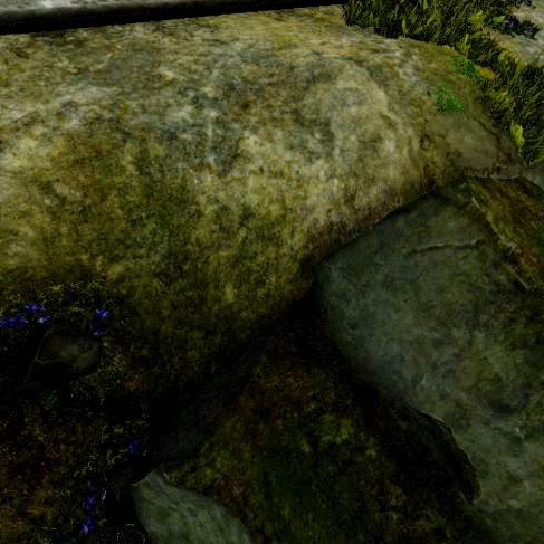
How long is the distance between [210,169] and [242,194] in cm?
49

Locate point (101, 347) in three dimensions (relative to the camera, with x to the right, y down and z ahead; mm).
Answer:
(-1678, 739, 3494)

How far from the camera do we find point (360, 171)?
4.47 meters

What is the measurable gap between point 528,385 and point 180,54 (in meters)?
5.61

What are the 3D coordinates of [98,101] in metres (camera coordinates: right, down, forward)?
(-2.10, -2.08, 4.25)

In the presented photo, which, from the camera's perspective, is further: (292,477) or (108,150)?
(108,150)

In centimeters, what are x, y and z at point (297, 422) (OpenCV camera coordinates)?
(26, 152, 367)

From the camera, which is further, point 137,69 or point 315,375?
point 137,69

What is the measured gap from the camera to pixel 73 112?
161 inches

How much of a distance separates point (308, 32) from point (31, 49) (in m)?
4.08

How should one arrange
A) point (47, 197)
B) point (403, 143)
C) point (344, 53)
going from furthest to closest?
1. point (344, 53)
2. point (403, 143)
3. point (47, 197)

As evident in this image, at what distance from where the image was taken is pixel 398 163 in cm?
454

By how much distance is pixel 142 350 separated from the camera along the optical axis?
3891mm

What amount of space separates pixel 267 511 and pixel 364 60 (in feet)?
18.1

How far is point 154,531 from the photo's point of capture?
3.74 m

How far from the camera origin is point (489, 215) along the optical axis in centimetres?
320

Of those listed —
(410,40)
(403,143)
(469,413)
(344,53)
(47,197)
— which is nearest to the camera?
(469,413)

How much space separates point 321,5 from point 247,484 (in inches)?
334

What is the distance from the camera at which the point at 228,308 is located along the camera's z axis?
4.39m

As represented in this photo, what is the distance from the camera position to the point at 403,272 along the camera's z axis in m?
3.60

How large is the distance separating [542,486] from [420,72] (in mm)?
5177

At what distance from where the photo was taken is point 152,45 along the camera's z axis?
199 inches
